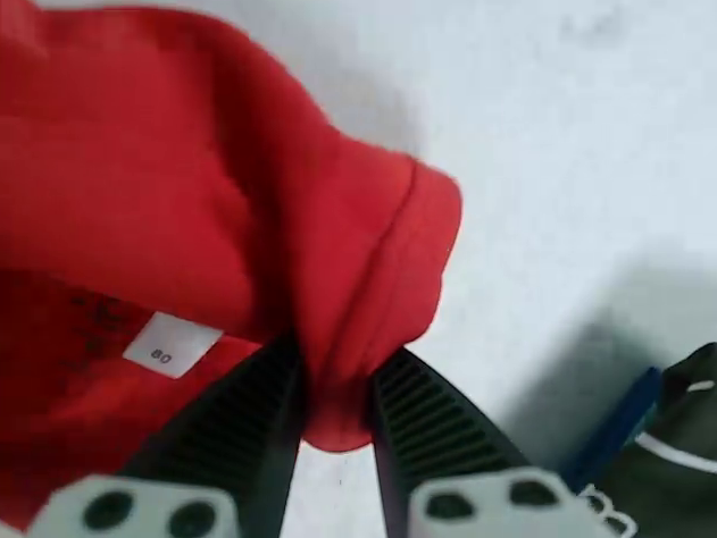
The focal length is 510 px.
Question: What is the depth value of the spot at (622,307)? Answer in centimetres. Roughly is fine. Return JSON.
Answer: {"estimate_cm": 20}

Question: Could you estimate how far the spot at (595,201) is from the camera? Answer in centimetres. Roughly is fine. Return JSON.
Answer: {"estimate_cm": 19}

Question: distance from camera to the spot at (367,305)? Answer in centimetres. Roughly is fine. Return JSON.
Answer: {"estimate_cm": 12}

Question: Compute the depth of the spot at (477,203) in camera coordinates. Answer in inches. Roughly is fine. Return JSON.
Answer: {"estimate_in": 7}

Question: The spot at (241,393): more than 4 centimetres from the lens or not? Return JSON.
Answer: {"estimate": true}

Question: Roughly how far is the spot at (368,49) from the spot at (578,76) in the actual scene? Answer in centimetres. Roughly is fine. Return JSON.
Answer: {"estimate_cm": 7}

